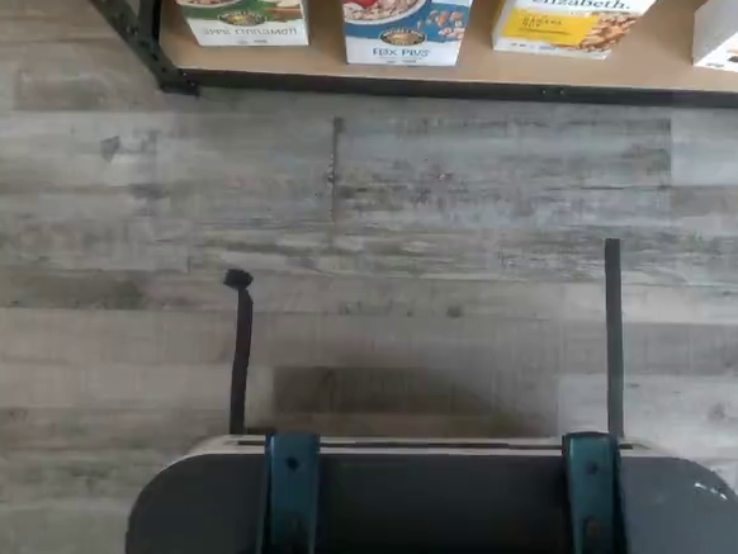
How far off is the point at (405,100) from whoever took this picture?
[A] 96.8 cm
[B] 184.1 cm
A

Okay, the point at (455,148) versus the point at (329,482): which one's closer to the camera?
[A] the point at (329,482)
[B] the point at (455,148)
A

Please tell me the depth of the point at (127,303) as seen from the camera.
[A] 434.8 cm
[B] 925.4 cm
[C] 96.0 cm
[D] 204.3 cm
C

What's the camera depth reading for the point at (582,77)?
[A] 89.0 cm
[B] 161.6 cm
A

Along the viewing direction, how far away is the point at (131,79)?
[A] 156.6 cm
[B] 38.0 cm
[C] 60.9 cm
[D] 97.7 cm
D

